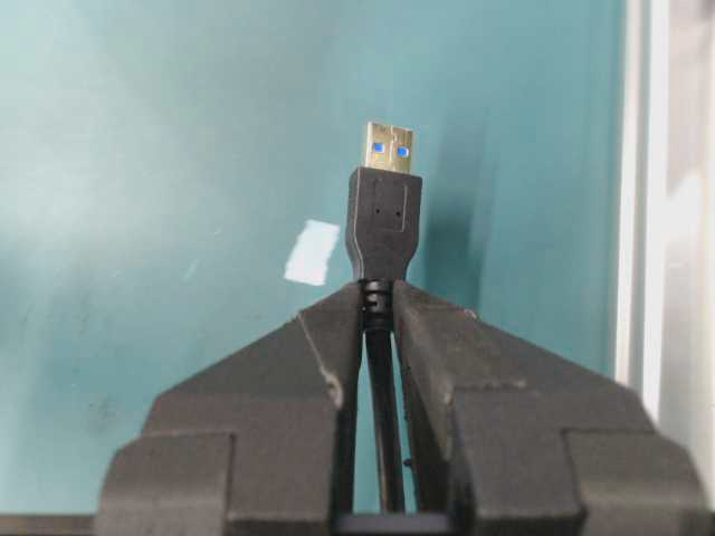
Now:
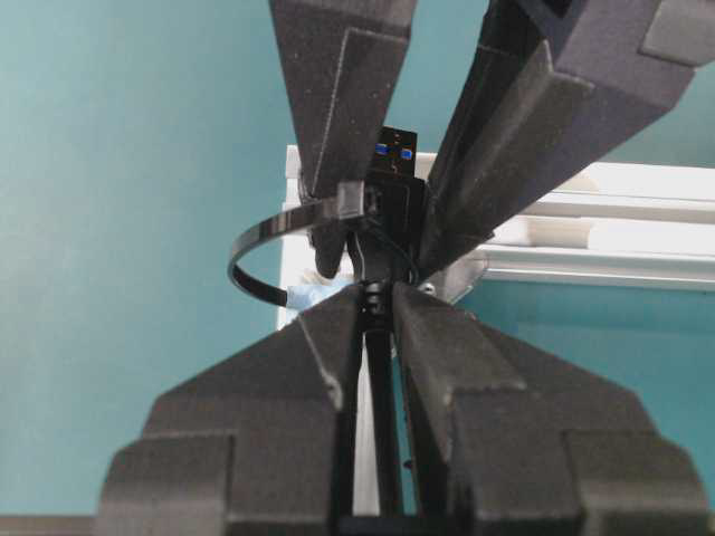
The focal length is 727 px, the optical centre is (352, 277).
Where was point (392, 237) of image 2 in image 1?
moved
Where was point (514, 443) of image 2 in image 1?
on the gripper
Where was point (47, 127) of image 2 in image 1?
out of view
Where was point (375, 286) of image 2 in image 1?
moved
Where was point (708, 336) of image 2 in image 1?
out of view
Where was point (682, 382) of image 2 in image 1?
out of view
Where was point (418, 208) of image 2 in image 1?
moved
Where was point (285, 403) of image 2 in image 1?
on the gripper
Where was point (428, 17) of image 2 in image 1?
out of view
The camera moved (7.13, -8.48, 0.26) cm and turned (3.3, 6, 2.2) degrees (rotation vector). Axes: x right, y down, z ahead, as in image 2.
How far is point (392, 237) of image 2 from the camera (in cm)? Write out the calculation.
In image 1: it moved, so can't triangulate
Estimated depth ≈ 15.8 cm
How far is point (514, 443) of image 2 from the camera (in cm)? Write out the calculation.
In image 1: it moves with the camera, so can't triangulate
Estimated depth ≈ 7.9 cm
